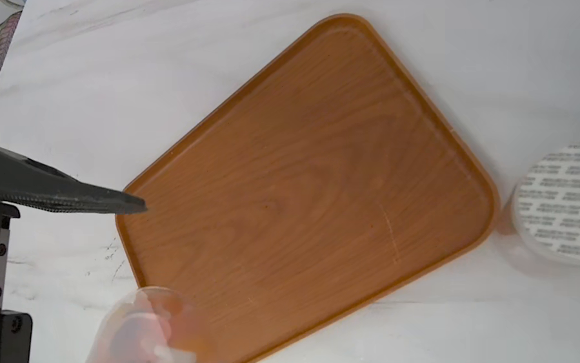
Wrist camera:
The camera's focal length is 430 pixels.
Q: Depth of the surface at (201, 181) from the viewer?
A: 44.5 cm
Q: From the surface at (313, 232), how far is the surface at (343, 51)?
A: 15.1 cm
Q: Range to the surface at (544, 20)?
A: 38.7 cm
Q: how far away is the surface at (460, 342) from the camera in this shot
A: 35.2 cm
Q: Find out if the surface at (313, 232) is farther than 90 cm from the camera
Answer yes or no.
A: no
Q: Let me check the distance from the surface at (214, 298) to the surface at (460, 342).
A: 20.1 cm
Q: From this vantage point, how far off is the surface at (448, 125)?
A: 37.7 cm
